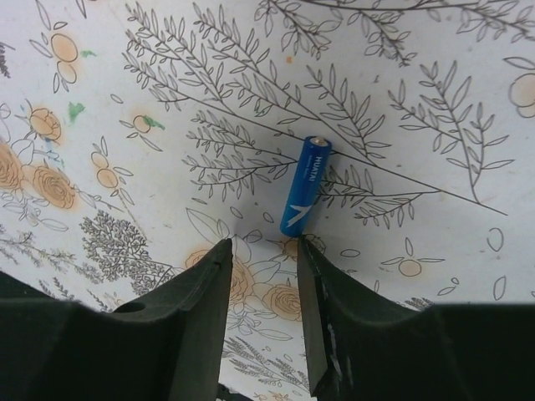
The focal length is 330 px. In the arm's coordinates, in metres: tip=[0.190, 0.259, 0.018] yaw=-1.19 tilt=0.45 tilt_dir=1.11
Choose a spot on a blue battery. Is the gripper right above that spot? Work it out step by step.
Blue battery: at (316, 148)
Where the gripper would land: (269, 237)
Gap right in the picture ≈ 0.020 m
Gap up in the picture ≈ 0.049 m
Picture right, in the arm's axes = (cos(yaw), sin(yaw)) = (cos(-1.19), sin(-1.19)) = (0.372, -0.928)
Picture up, in the arm's axes = (-sin(yaw), cos(yaw)) = (0.928, 0.372)
Move = gap right × picture right + gap up × picture up = 0.020 × (0.372, -0.928) + 0.049 × (0.928, 0.372) = (0.053, 0.000) m
New position = tip + move = (0.190, 0.259) + (0.053, 0.000) = (0.243, 0.259) m
Length of the move = √(0.053² + 0.000²) = 0.053 m
Lined up (within 0.02 m)? 0.053 ≥ 0.02, so no
